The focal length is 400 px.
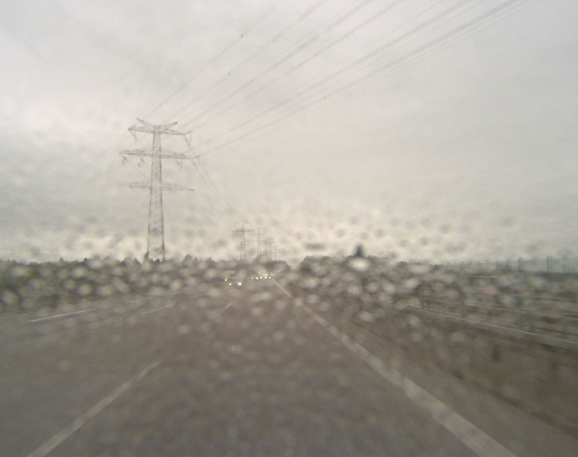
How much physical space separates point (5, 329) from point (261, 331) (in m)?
10.0

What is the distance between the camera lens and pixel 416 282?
69.0 m

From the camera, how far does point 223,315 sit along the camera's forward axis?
55.7 feet

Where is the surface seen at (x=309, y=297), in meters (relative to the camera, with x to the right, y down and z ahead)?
(1.39, 5.43, 31.15)

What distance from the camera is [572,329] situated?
7872 millimetres

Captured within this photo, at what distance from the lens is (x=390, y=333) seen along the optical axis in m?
10.9

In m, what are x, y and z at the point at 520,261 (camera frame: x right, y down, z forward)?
(22.67, 3.47, 41.47)

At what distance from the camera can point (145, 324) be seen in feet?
47.8

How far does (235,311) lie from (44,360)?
11.0m

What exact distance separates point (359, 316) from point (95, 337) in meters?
9.59

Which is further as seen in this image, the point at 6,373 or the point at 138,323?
the point at 138,323

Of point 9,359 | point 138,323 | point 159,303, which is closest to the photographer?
point 9,359

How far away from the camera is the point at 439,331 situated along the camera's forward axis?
7.85m

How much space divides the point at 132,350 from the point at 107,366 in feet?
6.03

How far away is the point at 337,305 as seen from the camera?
2114cm

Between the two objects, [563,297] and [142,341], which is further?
[563,297]

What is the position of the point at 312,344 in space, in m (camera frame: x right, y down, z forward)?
(0.54, 2.91, 9.84)

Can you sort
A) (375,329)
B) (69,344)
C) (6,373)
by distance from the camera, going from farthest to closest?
(375,329)
(69,344)
(6,373)

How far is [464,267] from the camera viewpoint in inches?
2094

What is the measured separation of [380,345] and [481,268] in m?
44.4

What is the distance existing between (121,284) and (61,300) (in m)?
12.9

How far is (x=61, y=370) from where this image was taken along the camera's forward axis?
716 centimetres

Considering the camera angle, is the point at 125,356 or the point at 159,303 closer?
the point at 125,356
